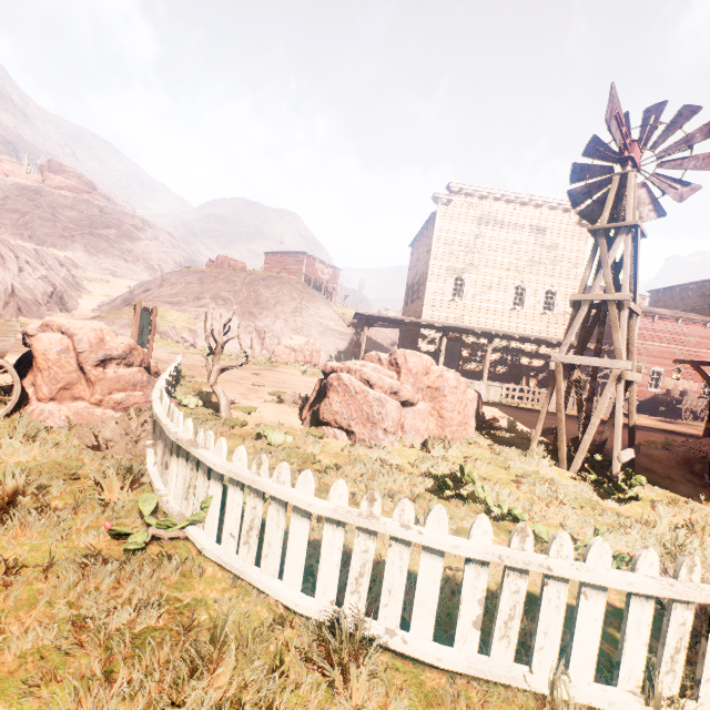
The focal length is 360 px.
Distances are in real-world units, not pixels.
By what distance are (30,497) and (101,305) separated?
41756 mm

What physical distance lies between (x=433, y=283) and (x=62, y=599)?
2226cm

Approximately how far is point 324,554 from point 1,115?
12237 cm

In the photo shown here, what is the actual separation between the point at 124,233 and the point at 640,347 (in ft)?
233

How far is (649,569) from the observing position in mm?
2178

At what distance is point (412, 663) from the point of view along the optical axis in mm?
2408

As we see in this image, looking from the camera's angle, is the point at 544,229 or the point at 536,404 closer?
the point at 536,404

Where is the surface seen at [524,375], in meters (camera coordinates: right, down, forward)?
(10.06, 1.22, 21.11)

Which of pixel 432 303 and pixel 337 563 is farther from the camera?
pixel 432 303

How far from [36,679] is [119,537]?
1.37 metres

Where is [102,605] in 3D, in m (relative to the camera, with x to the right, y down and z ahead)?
(-1.66, 1.64, 2.33)

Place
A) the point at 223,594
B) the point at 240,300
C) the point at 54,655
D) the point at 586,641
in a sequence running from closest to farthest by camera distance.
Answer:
the point at 54,655 < the point at 586,641 < the point at 223,594 < the point at 240,300

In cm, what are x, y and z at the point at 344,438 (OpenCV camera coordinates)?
(-22, 175, 744)

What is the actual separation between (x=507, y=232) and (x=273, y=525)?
24293 millimetres

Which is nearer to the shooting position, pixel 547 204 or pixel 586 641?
pixel 586 641

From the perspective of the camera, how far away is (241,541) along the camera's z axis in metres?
2.92

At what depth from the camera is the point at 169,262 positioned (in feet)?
208

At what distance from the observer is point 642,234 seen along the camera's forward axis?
7.77 metres

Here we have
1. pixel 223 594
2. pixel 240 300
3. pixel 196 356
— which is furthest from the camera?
pixel 240 300

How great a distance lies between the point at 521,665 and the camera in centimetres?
228

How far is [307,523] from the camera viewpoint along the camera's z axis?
8.67ft

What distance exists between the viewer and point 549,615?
224 centimetres

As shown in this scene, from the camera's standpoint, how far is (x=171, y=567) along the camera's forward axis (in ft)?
9.21
